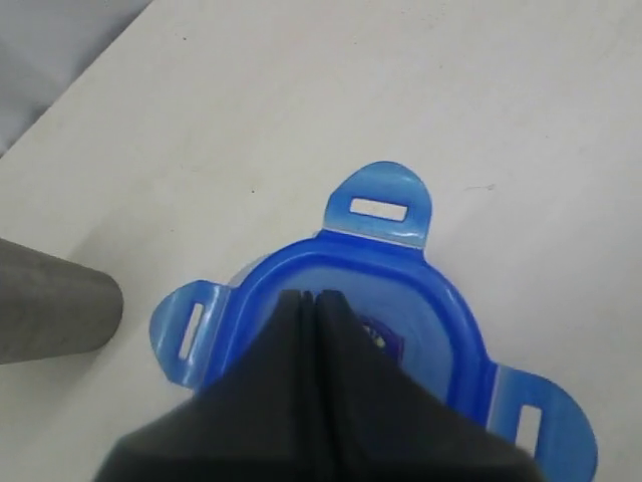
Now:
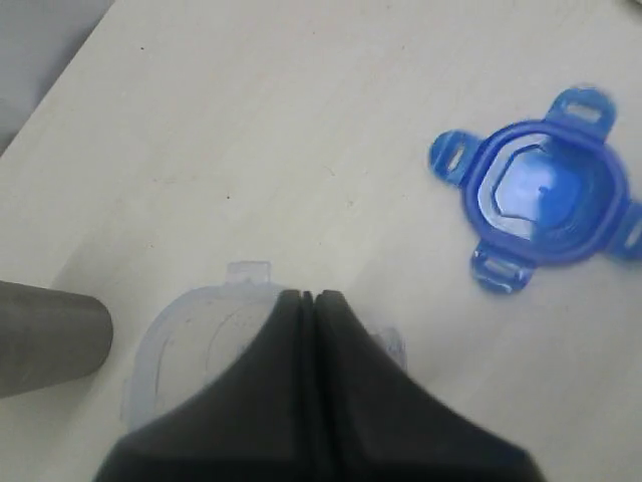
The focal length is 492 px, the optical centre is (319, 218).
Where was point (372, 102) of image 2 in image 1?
[404, 112]
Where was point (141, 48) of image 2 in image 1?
[179, 36]
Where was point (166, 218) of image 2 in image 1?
[187, 204]
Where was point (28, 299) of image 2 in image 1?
[49, 268]
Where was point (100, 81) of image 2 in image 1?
[135, 64]
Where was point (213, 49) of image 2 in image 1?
[250, 44]
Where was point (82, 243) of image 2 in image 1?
[101, 220]
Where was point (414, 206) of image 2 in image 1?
[436, 217]
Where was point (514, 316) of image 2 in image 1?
[526, 335]
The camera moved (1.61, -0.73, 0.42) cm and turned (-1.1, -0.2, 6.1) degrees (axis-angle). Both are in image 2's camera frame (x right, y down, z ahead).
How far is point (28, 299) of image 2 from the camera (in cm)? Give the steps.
In image 1: (49, 268)
Lens distortion: small
With the camera's turn undone = (49, 268) rotated by (1.1, 0.2, -6.1) degrees = (58, 287)
Disparity in x = 58 - 28 = 30 px
Pixels from centre = 58 - 319 = -261 px
Depth = (focal length * move right - pixels from centre * move ahead) / disparity = (492 * 1.61 - (-261) * 0.42) / 30 = (792.12 - (-109.62)) / 30 = 901.74 / 30 = 30.1 cm
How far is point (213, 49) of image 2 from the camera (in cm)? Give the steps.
In image 1: (250, 44)
Lens distortion: small
With the camera's turn undone = (250, 44) rotated by (1.1, 0.2, -6.1) degrees = (233, 42)
Disparity in x = 233 - 213 = 20 px
Pixels from centre = 233 - 319 = -86 px
Depth = (focal length * move right - pixels from centre * move ahead) / disparity = (492 * 1.61 - (-86) * 0.42) / 20 = (792.12 - (-36.12)) / 20 = 828.24 / 20 = 41.4 cm
